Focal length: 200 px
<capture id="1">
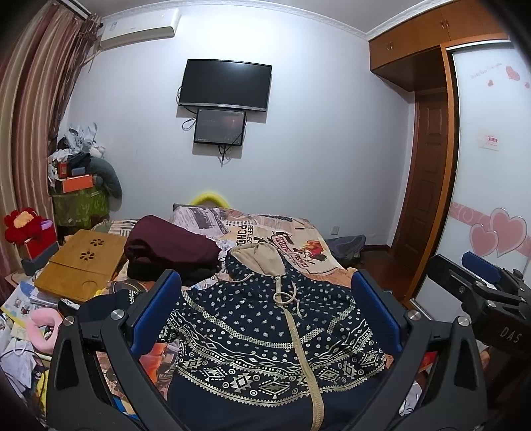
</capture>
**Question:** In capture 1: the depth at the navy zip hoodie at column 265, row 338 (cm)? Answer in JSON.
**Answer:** {"value_cm": 35.6}

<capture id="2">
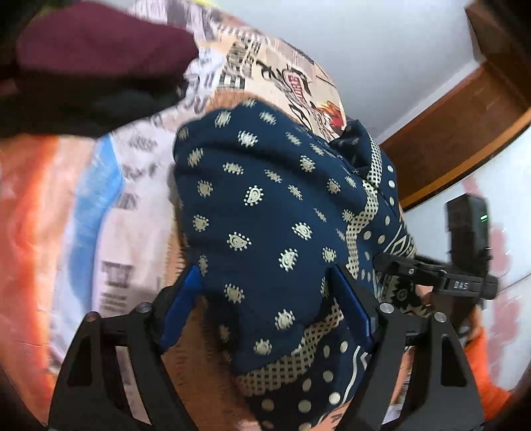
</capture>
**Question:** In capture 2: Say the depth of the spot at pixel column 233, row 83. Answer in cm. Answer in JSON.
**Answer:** {"value_cm": 26.2}

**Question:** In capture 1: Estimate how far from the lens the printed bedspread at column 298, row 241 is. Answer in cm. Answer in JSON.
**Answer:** {"value_cm": 96.2}

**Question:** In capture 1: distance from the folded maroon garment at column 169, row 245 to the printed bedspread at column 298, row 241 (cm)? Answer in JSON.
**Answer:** {"value_cm": 61.2}

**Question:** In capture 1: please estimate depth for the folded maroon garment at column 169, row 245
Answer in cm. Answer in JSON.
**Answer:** {"value_cm": 52.8}

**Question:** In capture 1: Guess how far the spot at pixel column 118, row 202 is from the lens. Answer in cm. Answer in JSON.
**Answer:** {"value_cm": 153.2}

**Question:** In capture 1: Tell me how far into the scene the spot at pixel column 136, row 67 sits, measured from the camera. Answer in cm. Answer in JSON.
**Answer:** {"value_cm": 119.4}

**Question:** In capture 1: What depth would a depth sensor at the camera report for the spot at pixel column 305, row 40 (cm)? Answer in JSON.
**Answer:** {"value_cm": 138.6}

